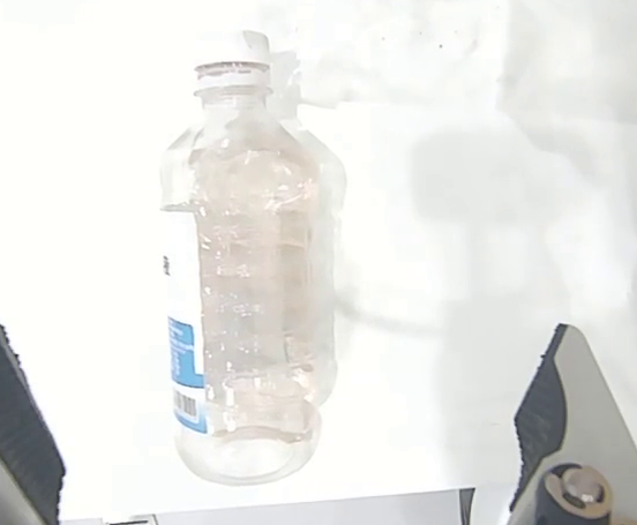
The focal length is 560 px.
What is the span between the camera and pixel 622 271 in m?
0.254

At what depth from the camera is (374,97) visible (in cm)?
25.2

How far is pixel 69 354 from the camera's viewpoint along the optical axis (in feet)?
0.964

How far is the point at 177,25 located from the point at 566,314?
22.2 cm

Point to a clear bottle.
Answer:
(245,267)

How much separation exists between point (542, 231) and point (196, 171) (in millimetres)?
154

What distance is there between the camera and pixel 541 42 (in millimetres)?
240

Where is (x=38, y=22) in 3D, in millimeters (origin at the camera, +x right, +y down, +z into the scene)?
(-135, -116, 261)

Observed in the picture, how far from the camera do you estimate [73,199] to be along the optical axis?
27.6 cm

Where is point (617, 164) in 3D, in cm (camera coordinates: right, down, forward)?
(12.8, -4.2, 24.6)

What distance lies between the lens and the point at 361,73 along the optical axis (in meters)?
0.250

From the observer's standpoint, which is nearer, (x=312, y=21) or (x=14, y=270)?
(x=312, y=21)

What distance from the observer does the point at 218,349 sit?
0.218m

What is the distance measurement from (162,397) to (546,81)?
0.788 feet

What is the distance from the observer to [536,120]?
0.246 m

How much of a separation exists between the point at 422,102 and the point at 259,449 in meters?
0.168
